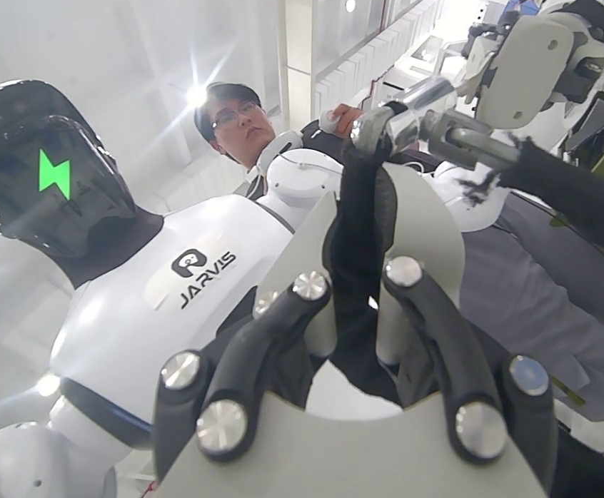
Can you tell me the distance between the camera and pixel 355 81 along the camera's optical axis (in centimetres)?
585.5

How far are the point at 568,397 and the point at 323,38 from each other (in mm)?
5801

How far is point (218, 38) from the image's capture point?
3.806 m

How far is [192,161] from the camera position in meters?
4.390

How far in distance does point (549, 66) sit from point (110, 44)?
3.813 m

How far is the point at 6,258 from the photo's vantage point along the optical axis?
132.33 inches

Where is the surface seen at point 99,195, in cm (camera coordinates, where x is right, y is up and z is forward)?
(-26.8, 7.2, 48.6)

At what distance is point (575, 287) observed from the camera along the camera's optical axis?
2.333 ft

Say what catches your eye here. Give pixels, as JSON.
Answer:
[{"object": "shiny silver lock", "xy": [412, 118]}]

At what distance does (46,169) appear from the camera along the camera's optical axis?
1.436ft

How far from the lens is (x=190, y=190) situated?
4366 millimetres

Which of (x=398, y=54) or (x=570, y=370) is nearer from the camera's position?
(x=570, y=370)

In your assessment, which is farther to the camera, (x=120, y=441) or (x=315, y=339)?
(x=120, y=441)

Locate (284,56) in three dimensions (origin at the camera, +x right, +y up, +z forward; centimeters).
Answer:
(-28.5, 285.1, 483.3)

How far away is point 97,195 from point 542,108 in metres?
0.517

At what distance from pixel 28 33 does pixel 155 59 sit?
3.601 ft

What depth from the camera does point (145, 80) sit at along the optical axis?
3.446 m
